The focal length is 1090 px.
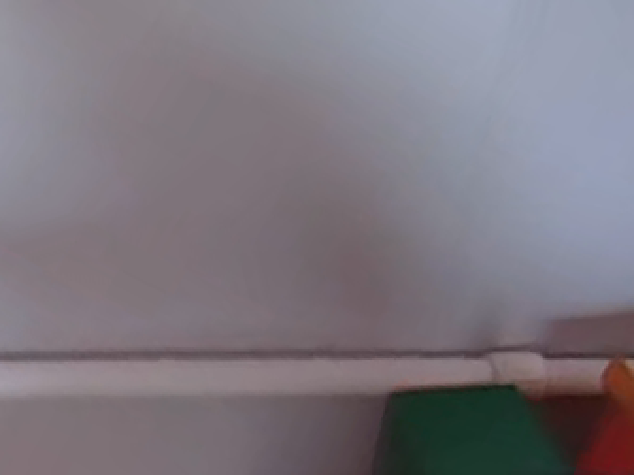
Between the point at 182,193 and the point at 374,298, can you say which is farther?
the point at 374,298

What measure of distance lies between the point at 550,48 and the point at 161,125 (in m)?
0.31

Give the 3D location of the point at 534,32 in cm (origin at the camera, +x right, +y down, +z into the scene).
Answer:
(14.3, -13.5, 72.3)

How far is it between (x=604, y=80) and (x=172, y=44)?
12.90 inches

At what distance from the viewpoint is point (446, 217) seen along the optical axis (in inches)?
37.42

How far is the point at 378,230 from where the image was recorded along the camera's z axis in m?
0.97

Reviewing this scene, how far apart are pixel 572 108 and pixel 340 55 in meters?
0.17

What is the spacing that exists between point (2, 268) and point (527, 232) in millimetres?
442

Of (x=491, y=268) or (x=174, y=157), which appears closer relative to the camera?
(x=174, y=157)

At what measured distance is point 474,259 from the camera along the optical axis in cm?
98.7

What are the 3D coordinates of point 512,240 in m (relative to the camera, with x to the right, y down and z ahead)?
(0.169, 0.002, 0.961)

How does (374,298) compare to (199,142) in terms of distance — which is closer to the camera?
(199,142)

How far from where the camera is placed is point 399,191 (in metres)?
0.93

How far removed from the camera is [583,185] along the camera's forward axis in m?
0.89

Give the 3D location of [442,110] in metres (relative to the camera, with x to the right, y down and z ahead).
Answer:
(0.095, -0.097, 0.830)

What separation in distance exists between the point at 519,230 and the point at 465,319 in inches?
4.85

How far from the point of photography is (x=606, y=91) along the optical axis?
789mm

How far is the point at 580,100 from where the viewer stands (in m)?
0.80

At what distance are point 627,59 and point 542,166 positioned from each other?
0.472 ft

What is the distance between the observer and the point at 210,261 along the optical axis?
0.97m

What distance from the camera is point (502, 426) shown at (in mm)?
922
